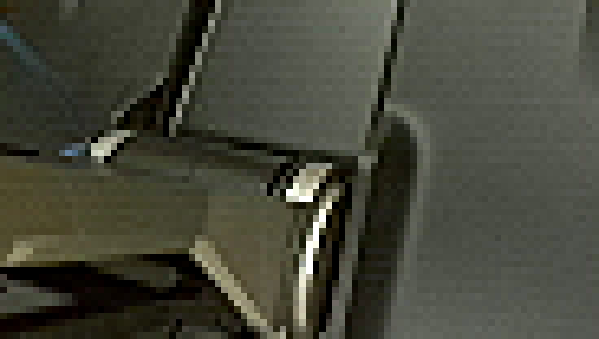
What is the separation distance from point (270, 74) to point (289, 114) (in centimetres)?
4.3

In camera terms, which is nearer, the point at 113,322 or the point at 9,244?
the point at 9,244

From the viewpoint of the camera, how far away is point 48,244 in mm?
193

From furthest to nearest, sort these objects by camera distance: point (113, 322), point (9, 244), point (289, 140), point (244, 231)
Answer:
point (289, 140)
point (244, 231)
point (113, 322)
point (9, 244)

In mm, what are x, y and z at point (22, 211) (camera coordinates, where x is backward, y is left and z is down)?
(-180, 85, 13)

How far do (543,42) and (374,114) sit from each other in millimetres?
130

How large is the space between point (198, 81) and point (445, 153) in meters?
0.231

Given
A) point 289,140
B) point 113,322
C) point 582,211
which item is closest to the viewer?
point 113,322

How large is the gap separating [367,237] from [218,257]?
14.6 cm

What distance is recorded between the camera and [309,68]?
19.29 inches

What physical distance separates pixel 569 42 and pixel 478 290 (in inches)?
7.15

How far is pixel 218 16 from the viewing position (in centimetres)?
53.1

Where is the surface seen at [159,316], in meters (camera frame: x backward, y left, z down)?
(-0.284, 0.067, 0.069)

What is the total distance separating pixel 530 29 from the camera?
1.364 feet

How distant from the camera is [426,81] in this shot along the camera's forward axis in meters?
0.426

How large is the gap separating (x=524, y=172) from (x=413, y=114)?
8.4 cm

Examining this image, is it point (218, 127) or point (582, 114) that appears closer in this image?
point (582, 114)

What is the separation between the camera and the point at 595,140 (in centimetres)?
39.3

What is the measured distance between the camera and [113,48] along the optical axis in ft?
1.717

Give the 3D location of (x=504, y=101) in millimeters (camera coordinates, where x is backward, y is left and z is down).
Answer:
(-411, -143, -48)

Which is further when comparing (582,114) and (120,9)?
(120,9)

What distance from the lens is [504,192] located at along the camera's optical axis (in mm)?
403

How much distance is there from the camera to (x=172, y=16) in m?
0.508
